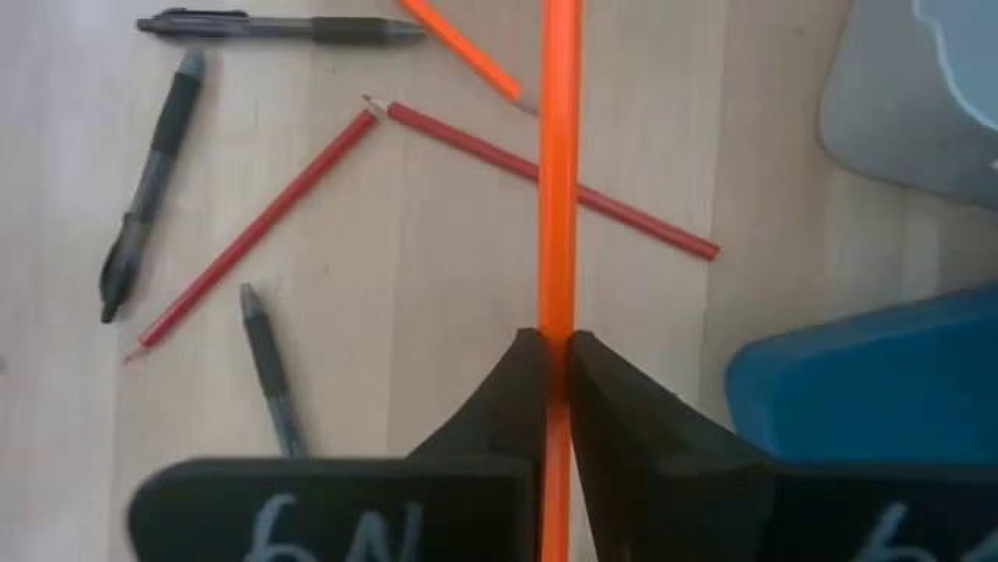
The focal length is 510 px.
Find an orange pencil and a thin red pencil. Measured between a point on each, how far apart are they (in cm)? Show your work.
Orange pencil: at (524, 99), depth ≈ 22.8 cm
Thin red pencil: at (365, 119), depth ≈ 23.3 cm
Gap in the image plane ≈ 7.4 cm
Depth gap = 23.3 - 22.8 = 0.5 cm
Total distance = √(gap in the image plane² + depth gap²) = √(7.4² + 0.5²) = 7.4 cm
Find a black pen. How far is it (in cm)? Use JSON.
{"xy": [254, 314], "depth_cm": 23.7}
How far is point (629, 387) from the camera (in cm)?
7.5
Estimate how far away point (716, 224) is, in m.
0.224
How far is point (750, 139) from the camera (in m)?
0.222
